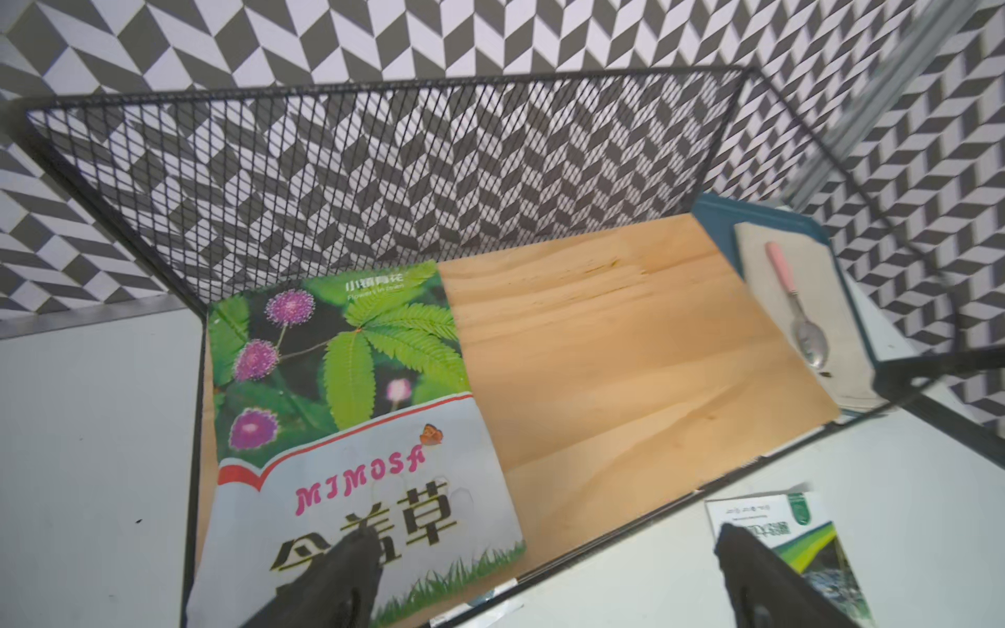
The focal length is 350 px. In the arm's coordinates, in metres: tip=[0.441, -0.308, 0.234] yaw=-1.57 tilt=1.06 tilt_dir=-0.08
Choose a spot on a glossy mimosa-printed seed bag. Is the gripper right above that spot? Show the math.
Glossy mimosa-printed seed bag: pixel (347, 434)
Going straight down, the gripper lands at: (509, 545)
Error right in the image ≈ -0.068 m
Error up in the image ≈ 0.036 m
Image right, in the arm's axes = (cos(yaw), sin(yaw)) = (cos(-1.57), sin(-1.57)) = (0.001, -1.000)
Image up, in the arm's axes = (-sin(yaw), cos(yaw)) = (1.000, 0.001)
Move = error right × image right + error up × image up = -0.068 × (0.001, -1.000) + 0.036 × (1.000, 0.001) = (0.036, 0.068) m
Goal = tip + move = (0.441, -0.308) + (0.036, 0.068) = (0.477, -0.240) m
Length of the move = √(0.036² + 0.068²) = 0.077 m
Lined up (within 0.02 m)? 0.077 ≥ 0.02, so no
